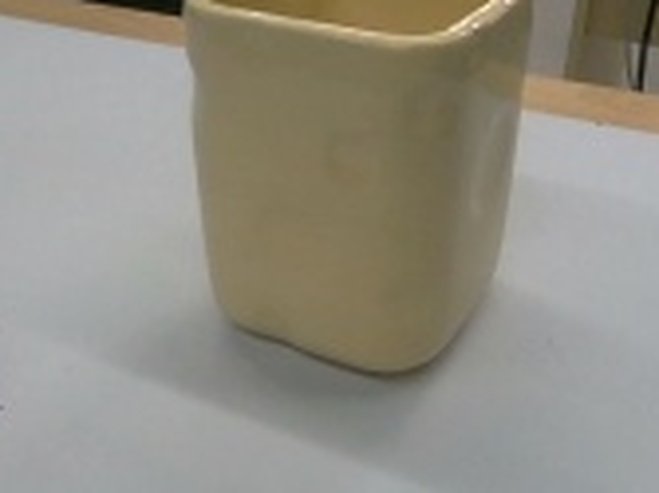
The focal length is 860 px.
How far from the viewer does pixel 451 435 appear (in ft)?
0.818

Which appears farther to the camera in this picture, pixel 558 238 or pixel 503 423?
pixel 558 238

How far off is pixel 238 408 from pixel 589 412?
0.106m

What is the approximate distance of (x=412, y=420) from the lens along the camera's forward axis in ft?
0.835

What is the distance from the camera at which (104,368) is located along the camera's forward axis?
0.900ft

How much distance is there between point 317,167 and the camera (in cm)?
23.2

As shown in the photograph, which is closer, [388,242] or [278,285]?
[388,242]

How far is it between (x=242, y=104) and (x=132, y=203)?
0.145m

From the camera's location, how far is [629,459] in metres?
0.241

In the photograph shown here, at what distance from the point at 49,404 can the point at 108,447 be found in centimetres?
2.8

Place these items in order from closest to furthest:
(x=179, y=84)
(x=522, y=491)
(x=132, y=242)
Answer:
(x=522, y=491) < (x=132, y=242) < (x=179, y=84)

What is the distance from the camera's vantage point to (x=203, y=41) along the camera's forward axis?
23.1cm

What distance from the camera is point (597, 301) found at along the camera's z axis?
0.305 metres

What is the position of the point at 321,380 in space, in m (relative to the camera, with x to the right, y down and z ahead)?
(-0.003, 0.042, 0.269)

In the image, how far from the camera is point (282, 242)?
25.2 centimetres

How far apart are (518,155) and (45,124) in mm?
235

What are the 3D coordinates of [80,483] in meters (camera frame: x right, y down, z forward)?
(-0.069, 0.066, 0.234)

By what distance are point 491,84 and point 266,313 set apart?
0.324 ft

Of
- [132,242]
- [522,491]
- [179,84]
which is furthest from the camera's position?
[179,84]

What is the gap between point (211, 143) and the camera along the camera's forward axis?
248 millimetres

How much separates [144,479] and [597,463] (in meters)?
0.126

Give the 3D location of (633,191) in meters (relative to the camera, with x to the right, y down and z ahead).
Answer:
(0.130, -0.024, 0.372)
